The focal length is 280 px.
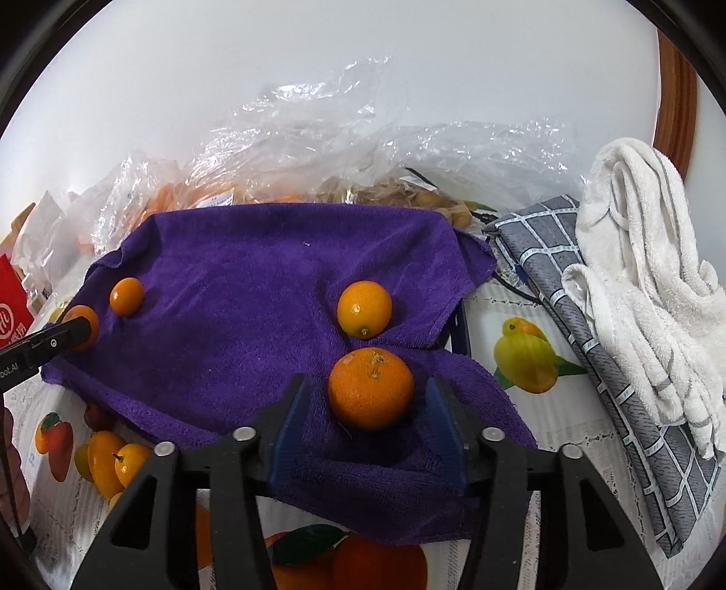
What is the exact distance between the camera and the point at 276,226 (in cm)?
24.1

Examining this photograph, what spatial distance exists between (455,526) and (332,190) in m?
0.268

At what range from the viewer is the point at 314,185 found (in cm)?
24.3

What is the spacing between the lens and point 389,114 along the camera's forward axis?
0.223m

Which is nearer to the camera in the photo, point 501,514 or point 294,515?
point 501,514

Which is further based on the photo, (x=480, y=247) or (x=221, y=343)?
(x=480, y=247)

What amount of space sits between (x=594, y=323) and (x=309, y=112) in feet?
1.058

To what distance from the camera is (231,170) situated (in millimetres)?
255

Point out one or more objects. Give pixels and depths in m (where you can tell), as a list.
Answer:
- grey checked cloth [567, 295]: 0.161 m
- fluffy white towel [635, 254]
- blemished orange [371, 388]: 0.118 m

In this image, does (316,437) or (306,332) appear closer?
(316,437)

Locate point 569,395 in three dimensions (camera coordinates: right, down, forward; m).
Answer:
(0.131, 0.056, 0.142)

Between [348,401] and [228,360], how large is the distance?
8.8 centimetres

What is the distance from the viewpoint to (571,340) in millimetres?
160

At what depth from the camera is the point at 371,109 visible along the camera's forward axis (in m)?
0.224

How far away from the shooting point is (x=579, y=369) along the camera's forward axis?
15.4 centimetres

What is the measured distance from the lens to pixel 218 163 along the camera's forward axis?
0.251m

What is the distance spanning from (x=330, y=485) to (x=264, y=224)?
0.742ft

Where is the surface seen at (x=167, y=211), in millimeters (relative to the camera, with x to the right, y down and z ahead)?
(-233, -113, 249)
